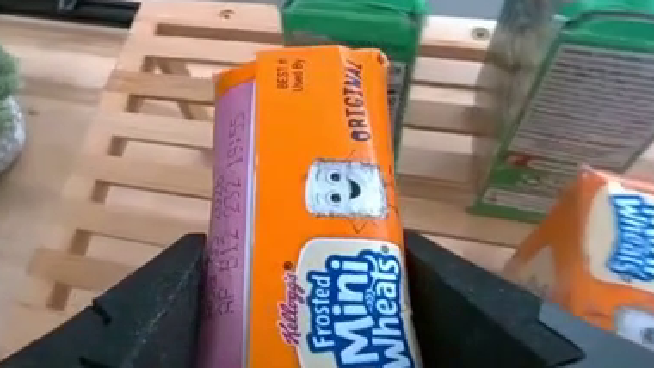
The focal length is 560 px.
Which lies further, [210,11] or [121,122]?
[210,11]

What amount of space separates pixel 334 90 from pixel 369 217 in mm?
25

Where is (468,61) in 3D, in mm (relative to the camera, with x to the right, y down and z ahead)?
(72, -63, 295)

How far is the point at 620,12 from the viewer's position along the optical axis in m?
0.145

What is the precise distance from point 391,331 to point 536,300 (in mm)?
20

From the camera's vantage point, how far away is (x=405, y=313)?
0.086m

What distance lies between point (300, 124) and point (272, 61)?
0.050 ft

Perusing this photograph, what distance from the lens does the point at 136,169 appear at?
274 mm

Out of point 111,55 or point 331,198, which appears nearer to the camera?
point 331,198

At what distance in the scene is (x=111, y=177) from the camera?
0.273m

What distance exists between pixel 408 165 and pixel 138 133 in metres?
0.139

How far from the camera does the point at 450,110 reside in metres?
0.280

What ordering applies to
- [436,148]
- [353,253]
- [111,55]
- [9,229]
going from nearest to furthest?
[353,253]
[436,148]
[9,229]
[111,55]

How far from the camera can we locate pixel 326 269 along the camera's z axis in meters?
0.087

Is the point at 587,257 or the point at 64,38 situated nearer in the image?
the point at 587,257

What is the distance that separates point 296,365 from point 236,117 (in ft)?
0.145

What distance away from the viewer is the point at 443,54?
0.297m

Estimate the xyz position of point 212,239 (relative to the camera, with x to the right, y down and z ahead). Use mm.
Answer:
(-20, 10, 94)

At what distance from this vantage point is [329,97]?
0.100 meters

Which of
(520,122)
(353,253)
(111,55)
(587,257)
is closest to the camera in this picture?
(353,253)

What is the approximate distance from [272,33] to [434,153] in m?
0.111

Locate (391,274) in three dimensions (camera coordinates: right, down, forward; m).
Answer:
(0.009, 0.014, 0.088)

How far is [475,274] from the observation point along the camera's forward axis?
8.9 centimetres
